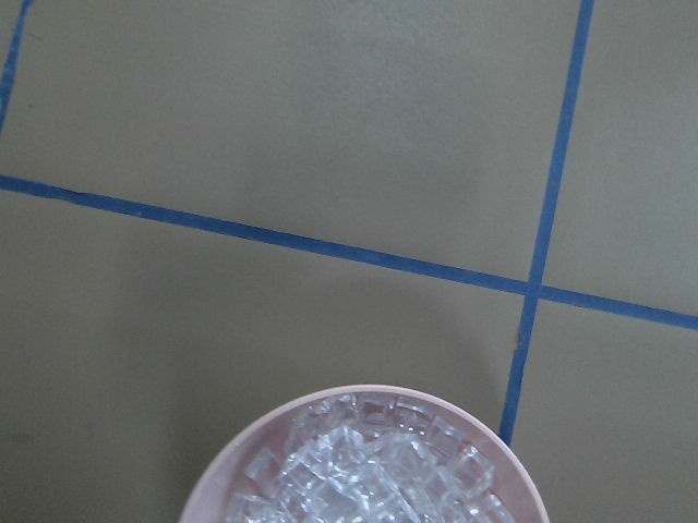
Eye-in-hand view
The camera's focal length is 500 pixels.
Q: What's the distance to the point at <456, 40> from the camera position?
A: 0.376 m
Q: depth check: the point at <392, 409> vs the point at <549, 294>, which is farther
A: The point at <549, 294>
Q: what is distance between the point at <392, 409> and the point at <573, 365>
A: 0.148 m
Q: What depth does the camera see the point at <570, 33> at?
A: 0.380 m
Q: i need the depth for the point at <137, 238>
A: 0.359 m
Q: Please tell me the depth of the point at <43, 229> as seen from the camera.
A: 0.357 m
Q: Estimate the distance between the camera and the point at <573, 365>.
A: 0.368 m
